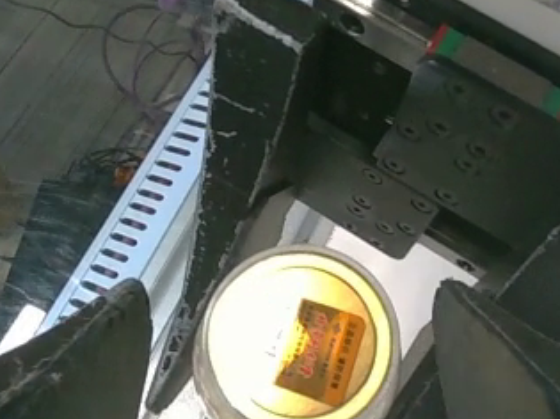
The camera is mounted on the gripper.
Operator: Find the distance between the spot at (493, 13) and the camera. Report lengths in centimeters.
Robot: 13.5 cm.
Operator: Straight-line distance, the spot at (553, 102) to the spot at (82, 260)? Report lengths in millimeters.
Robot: 318 mm.
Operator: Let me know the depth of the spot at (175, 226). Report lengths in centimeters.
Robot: 39.9 cm.
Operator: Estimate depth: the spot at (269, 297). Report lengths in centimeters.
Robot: 13.9 cm.
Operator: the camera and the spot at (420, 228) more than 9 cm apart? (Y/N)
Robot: Y.
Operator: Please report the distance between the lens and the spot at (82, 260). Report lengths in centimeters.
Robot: 39.8 cm.
